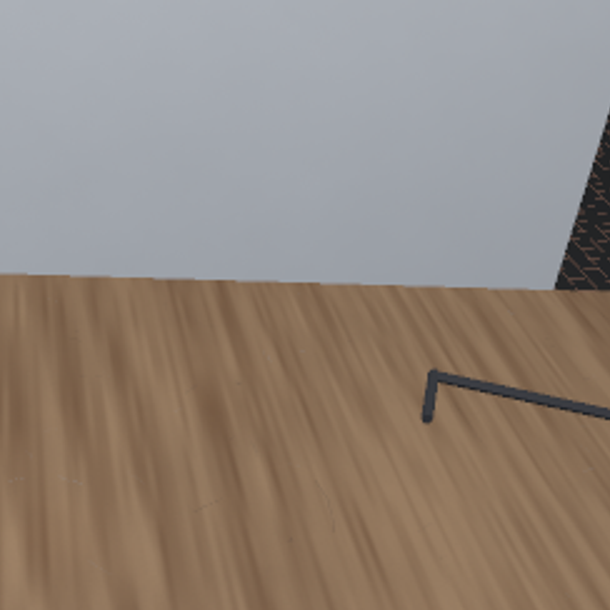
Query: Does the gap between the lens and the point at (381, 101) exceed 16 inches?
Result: yes
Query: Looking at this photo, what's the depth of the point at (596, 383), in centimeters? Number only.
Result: 39.7
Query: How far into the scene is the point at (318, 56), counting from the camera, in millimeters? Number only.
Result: 650
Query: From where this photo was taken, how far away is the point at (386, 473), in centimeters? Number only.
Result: 32.9
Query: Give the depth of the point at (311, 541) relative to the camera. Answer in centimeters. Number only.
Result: 29.6
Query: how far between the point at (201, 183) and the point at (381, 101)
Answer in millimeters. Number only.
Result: 118
